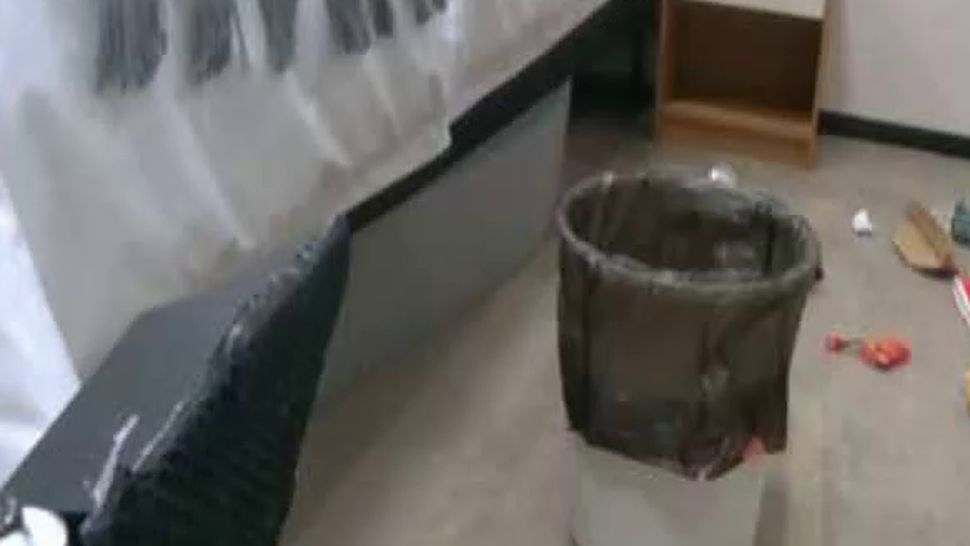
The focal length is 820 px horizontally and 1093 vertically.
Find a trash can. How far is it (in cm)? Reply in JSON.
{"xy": [689, 297], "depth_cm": 66.5}
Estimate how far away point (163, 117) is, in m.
0.550
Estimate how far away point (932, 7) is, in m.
2.022
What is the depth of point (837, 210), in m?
1.696
